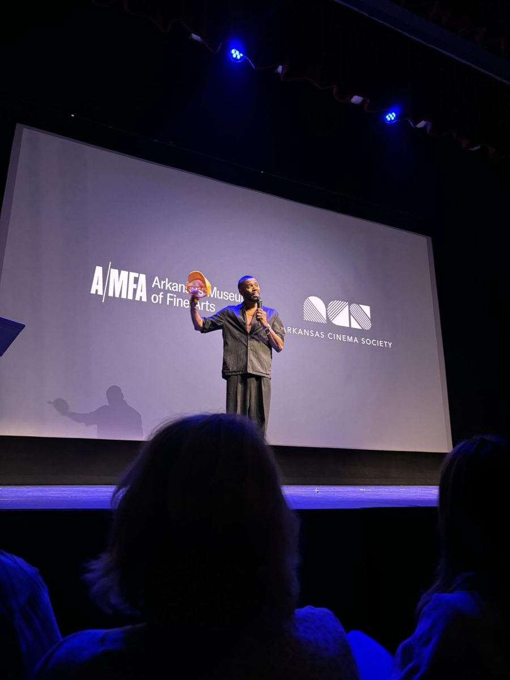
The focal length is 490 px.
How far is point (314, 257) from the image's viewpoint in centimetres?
516

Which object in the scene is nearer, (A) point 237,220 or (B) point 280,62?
(B) point 280,62

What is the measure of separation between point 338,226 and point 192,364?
2.28m

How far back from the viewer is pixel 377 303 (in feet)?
17.7

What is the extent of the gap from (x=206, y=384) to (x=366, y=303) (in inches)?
79.0

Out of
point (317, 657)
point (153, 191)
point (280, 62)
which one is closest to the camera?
point (317, 657)

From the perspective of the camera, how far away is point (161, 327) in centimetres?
436

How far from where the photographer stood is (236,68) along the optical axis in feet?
15.8

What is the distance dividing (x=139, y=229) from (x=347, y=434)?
110 inches

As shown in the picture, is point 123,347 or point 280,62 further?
point 123,347

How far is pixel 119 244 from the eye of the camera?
430cm

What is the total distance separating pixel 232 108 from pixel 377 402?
331 centimetres

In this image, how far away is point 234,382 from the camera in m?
3.48

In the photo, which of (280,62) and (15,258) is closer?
(280,62)

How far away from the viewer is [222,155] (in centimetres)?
494

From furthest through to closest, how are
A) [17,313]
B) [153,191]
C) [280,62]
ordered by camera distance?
[153,191], [17,313], [280,62]

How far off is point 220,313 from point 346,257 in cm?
222

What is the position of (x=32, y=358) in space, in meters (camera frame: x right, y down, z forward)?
(-1.74, 0.15, 3.85)

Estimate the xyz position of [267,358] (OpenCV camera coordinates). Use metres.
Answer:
(0.09, 0.13, 3.57)

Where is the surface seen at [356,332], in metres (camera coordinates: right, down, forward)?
(1.06, -0.07, 5.17)

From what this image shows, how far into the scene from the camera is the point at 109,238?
14.0 feet

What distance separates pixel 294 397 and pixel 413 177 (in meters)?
3.25

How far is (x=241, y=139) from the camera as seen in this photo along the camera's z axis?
5.02 meters
